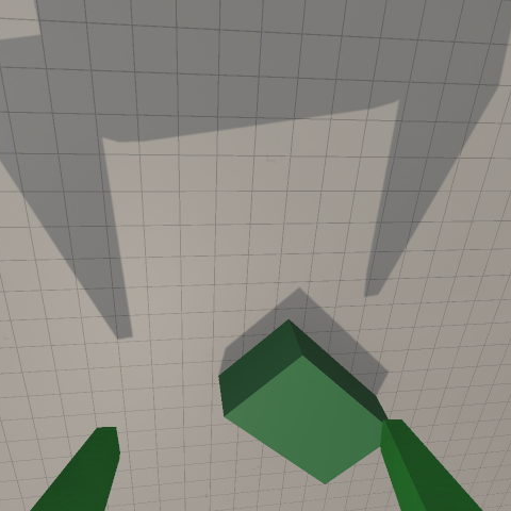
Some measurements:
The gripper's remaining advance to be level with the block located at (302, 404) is 1.9cm.
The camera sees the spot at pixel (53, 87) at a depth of 12.2cm.
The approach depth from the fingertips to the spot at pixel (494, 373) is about 5.3cm.
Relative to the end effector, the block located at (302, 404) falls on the right.
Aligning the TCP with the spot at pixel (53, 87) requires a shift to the left.
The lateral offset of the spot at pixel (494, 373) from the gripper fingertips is 10.6cm right.
